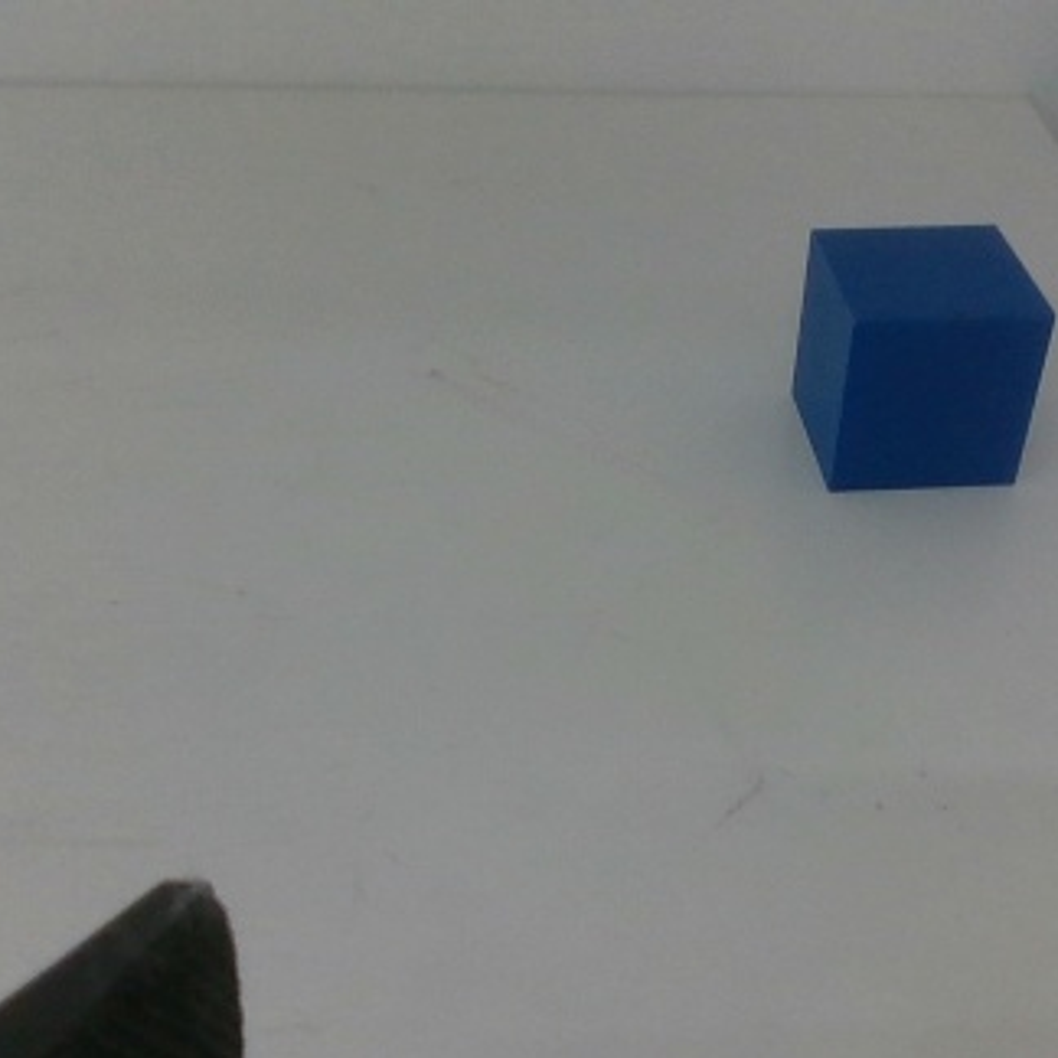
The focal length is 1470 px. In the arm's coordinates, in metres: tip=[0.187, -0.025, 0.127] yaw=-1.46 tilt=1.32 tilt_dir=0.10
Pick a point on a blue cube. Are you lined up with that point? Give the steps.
Blue cube: at (922, 347)
Going straight down, the gripper lands: below the picture
Offset right in the picture: about 0.070 m
Offset up in the picture: about 0.250 m
Picture right, in the arm's axes = (cos(yaw), sin(yaw)) = (cos(-1.46), sin(-1.46)) = (0.111, -0.994)
Picture up, in the arm's axes = (-sin(yaw), cos(yaw)) = (0.994, 0.111)
Move = offset right * picture right + offset up * picture up = 0.070 * (0.111, -0.994) + 0.250 * (0.994, 0.111) = (0.256, -0.042) m
Goal = tip + move = (0.187, -0.025) + (0.256, -0.042) = (0.443, -0.067) m
Distance to move = sqrt(0.256^2 + (-0.042)^2) = 0.259 m
Lined up (within 0.02 m)? 0.259 >= 0.02, so no
